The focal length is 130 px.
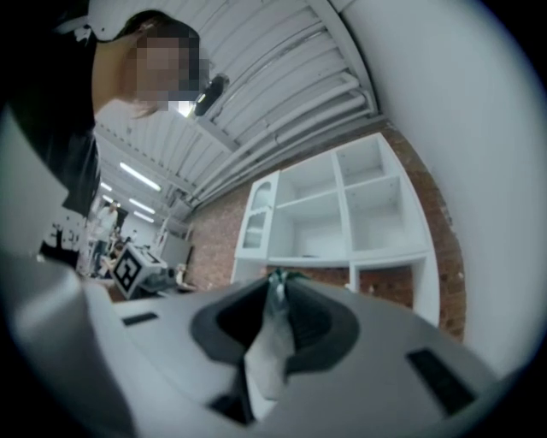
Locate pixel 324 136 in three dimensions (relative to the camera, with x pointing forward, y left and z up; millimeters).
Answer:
(1203, -508, 844)

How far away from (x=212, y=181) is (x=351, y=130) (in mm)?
2228

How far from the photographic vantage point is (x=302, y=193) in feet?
3.336

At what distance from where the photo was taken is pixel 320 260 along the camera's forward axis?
1.595 feet

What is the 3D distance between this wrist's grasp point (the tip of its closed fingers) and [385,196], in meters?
0.705

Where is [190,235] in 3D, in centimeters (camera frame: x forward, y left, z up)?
(271.3, 205.7, -47.9)

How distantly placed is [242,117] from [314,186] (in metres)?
1.344

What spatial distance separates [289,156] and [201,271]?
205.2 centimetres

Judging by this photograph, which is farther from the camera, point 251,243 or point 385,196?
point 251,243

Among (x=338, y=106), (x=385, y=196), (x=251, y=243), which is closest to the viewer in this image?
(x=385, y=196)

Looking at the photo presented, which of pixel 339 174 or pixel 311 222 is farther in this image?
pixel 311 222

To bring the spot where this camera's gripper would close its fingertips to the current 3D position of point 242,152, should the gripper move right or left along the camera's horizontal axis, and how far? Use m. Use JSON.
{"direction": "left", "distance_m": 0.419}

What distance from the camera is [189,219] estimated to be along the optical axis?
3.462m

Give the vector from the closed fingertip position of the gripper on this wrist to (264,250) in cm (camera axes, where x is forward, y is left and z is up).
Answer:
(56.6, 5.8, -13.2)

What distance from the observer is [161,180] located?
99.30 inches

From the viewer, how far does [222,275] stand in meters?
1.332

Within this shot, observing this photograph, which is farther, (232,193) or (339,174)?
(232,193)

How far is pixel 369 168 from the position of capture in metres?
0.713

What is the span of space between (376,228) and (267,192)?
2.337ft

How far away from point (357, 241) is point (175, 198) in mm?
4155

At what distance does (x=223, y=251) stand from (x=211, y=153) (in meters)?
1.653

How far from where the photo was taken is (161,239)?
1.991 meters

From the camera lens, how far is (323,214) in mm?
770

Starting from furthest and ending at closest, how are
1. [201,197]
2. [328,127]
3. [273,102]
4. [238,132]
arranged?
[201,197]
[238,132]
[273,102]
[328,127]

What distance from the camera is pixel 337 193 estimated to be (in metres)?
0.579

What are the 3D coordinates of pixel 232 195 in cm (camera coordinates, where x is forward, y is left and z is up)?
(205.9, 72.5, 33.3)

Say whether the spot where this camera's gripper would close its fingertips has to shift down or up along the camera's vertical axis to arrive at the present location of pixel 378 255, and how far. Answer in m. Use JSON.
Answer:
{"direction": "down", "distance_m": 0.082}
